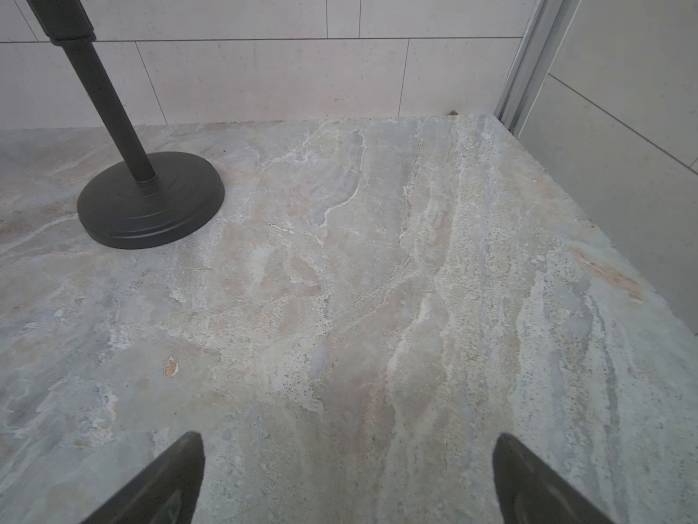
the mic stand at (149, 199) camera depth (inches): 10
range the point at (15, 81) to the mic stand at (149, 199) (inches): 9
the point at (278, 73) distance from lens (inches): 14
camera-to-point at (260, 461) distance (inches): 6
the point at (97, 448) camera distance (inches): 6
the point at (220, 119) distance from lens (inches): 15
the point at (15, 81) depth estimate (inches): 13
